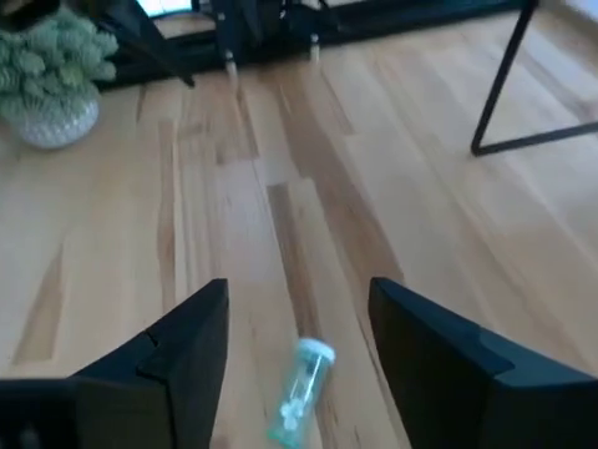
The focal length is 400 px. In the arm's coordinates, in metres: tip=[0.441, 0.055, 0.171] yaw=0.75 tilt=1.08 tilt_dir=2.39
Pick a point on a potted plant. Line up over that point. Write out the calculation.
Potted plant: at (25, 74)
Spot straight below the gripper: (322, 448)
Gap right in the picture ≈ -0.242 m
Gap up in the picture ≈ 0.288 m
Picture right, in the arm's axes = (cos(yaw), sin(yaw)) = (cos(0.75), sin(0.75)) = (0.732, 0.682)
Picture up, in the arm's axes = (-sin(yaw), cos(yaw)) = (-0.682, 0.732)
Move = gap right × picture right + gap up × picture up = -0.242 × (0.732, 0.682) + 0.288 × (-0.682, 0.732) = (-0.374, 0.046) m
Goal = tip + move = (0.441, 0.055) + (-0.374, 0.046) = (0.067, 0.101) m
Distance to move = √((-0.374)² + 0.046²) = 0.377 m
Lined up to begin with (within 0.02 m)? 0.377 ≥ 0.02, so no
